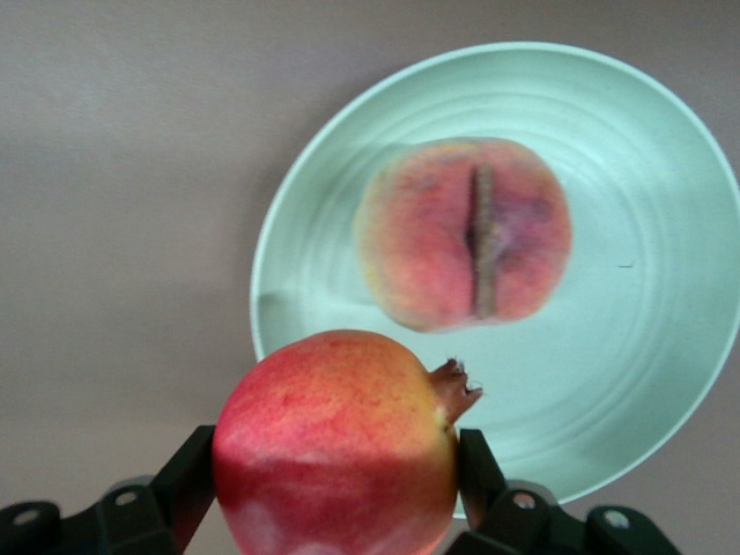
(1) From this photo, how wide is the peach?
Solution: 7.4cm
(2) closer one? the peach / the pomegranate
Solution: the pomegranate
(3) How distant is the mint plate at x=648, y=383 from the pomegranate at x=338, y=444?
Solution: 19.0cm
